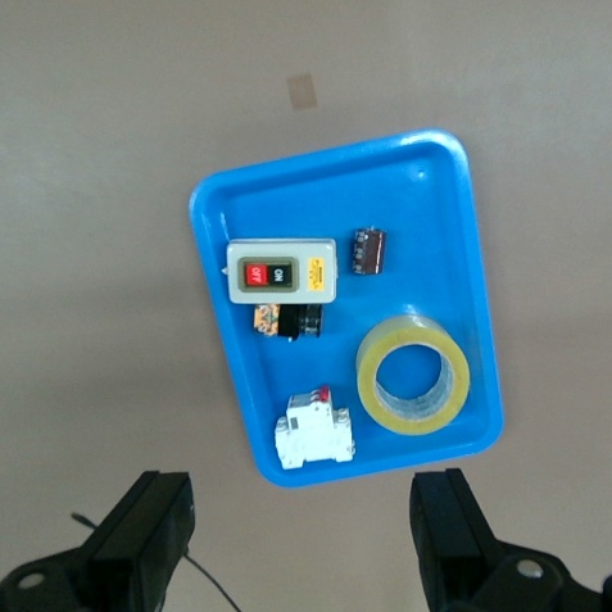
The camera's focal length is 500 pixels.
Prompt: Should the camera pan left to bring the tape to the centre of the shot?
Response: no

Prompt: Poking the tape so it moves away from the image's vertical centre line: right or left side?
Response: left

